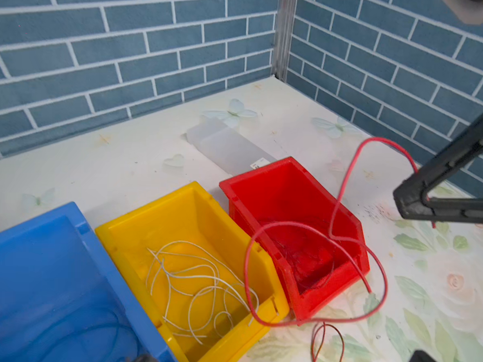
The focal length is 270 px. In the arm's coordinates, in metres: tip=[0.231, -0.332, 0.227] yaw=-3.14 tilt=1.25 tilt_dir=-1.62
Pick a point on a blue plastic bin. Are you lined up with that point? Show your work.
Blue plastic bin: pixel (24, 322)
Spot straight below the gripper: below the image
Offset right in the image ≈ -0.225 m
Offset up in the image ≈ 0.080 m
Image right, in the arm's axes = (cos(yaw), sin(yaw)) = (cos(-3.14), sin(-3.14)) = (-1.000, -0.002)
Image up, in the arm's axes = (-sin(yaw), cos(yaw)) = (0.002, -1.000)
Move = offset right × image right + offset up × image up = -0.225 × (-1.000, -0.002) + 0.080 × (0.002, -1.000) = (0.225, -0.080) m
Goal = tip + move = (0.231, -0.332) + (0.225, -0.080) = (0.456, -0.412) m
Distance to move = √(0.225² + (-0.080)²) = 0.239 m
Lined up (within 0.02 m)? 0.239 ≥ 0.02, so no
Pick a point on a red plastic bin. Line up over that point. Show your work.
Red plastic bin: pixel (275, 192)
Spot straight below the gripper: below the image
Offset right in the image ≈ 0.017 m
Offset up in the image ≈ 0.264 m
Image right, in the arm's axes = (cos(yaw), sin(yaw)) = (cos(-3.14), sin(-3.14)) = (-1.000, -0.002)
Image up, in the arm's axes = (-sin(yaw), cos(yaw)) = (0.002, -1.000)
Move = offset right × image right + offset up × image up = 0.017 × (-1.000, -0.002) + 0.264 × (0.002, -1.000) = (-0.016, -0.264) m
Goal = tip + move = (0.231, -0.332) + (-0.016, -0.264) = (0.215, -0.596) m
Distance to move = √((-0.016)² + (-0.264)²) = 0.264 m
Lined up before the move (within 0.02 m)? 0.264 ≥ 0.02, so no
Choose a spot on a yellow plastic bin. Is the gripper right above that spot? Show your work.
Yellow plastic bin: pixel (185, 216)
Spot straight below the gripper: below the image
Offset right in the image ≈ -0.096 m
Offset up in the image ≈ 0.198 m
Image right, in the arm's axes = (cos(yaw), sin(yaw)) = (cos(-3.14), sin(-3.14)) = (-1.000, -0.002)
Image up, in the arm's axes = (-sin(yaw), cos(yaw)) = (0.002, -1.000)
Move = offset right × image right + offset up × image up = -0.096 × (-1.000, -0.002) + 0.198 × (0.002, -1.000) = (0.096, -0.198) m
Goal = tip + move = (0.231, -0.332) + (0.096, -0.198) = (0.327, -0.530) m
Distance to move = √(0.096² + (-0.198)²) = 0.220 m
Lined up (within 0.02 m)? 0.220 ≥ 0.02, so no
